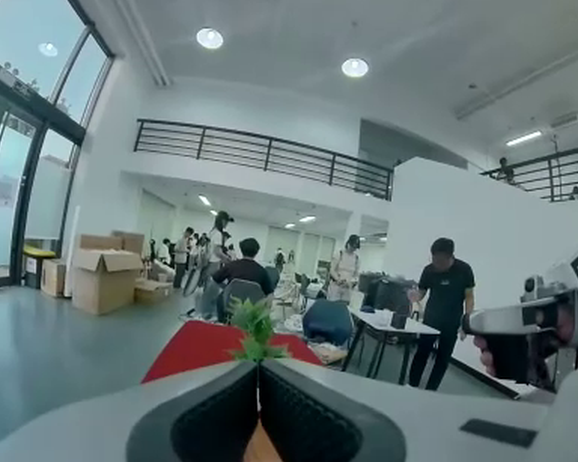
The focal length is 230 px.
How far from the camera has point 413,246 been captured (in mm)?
4467

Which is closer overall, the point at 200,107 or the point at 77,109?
the point at 77,109

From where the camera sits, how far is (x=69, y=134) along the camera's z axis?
2539 mm

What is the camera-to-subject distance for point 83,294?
2.010 metres

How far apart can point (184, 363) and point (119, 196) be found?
487.5 centimetres

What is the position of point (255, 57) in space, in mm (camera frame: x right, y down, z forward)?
(-616, -3803, 4350)

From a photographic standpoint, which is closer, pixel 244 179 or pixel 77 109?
pixel 77 109

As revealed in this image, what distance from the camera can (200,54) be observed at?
4.145 meters

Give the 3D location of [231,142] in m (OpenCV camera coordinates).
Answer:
(-1.239, -1.997, 4.809)

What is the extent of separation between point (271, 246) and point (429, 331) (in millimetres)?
5463

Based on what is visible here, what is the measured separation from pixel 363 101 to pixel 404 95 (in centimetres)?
101.8

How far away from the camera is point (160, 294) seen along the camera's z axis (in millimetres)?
3235

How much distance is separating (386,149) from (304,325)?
5.946 metres

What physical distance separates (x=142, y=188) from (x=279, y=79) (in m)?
4.271

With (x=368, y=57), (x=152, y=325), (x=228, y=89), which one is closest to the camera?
(x=152, y=325)

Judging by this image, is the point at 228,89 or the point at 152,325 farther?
the point at 228,89

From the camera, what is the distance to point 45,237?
2379mm

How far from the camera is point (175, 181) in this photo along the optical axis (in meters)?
4.637

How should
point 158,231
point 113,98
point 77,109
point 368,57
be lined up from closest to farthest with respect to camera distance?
1. point 77,109
2. point 113,98
3. point 368,57
4. point 158,231

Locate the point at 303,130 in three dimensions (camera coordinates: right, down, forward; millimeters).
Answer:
(377, -2401, 5283)

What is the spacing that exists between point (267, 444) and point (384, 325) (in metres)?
1.575

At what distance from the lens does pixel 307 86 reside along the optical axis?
5.011 meters

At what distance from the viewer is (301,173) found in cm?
519.9
